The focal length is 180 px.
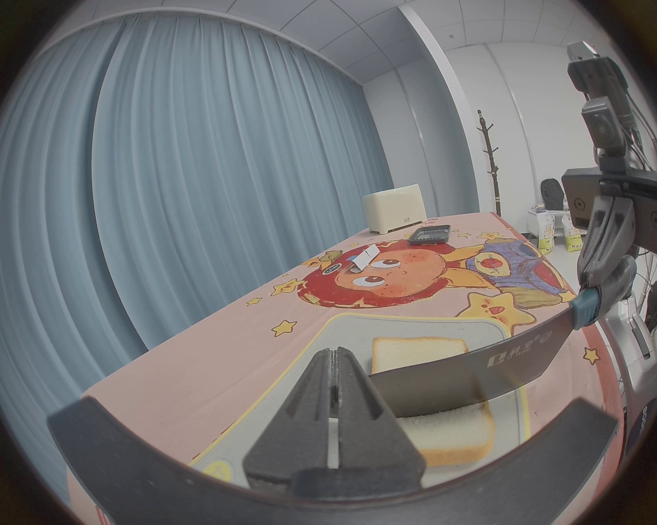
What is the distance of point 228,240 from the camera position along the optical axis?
776 millimetres

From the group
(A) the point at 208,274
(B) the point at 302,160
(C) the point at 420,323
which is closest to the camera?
(C) the point at 420,323

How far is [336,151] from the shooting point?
1367 mm

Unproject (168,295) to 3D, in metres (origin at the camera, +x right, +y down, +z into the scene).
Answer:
(-0.644, 0.132, 0.565)

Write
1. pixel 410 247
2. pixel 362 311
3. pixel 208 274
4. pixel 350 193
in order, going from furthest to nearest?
pixel 350 193 → pixel 208 274 → pixel 410 247 → pixel 362 311

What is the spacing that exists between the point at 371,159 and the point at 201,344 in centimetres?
211.0

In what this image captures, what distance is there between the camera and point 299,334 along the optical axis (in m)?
0.215

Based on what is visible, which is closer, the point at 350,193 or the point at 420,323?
the point at 420,323

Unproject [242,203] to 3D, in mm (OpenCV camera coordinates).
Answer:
(-432, -300, 820)

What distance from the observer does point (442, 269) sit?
0.267 meters

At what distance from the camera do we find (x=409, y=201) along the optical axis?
630mm

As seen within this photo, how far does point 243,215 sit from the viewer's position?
829mm

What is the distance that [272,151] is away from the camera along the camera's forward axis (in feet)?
3.032

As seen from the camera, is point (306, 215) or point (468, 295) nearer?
point (468, 295)

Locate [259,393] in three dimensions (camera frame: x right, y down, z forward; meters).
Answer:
(-0.063, 0.121, 0.135)

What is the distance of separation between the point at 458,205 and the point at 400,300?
2.222 m

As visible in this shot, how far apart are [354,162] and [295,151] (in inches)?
28.14

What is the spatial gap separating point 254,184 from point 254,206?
0.122 metres

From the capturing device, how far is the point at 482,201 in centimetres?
126.5

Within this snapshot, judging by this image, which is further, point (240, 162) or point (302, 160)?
point (302, 160)

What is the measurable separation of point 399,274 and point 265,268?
0.780 m

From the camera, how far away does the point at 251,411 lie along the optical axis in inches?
4.53

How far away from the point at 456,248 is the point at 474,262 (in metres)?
0.086
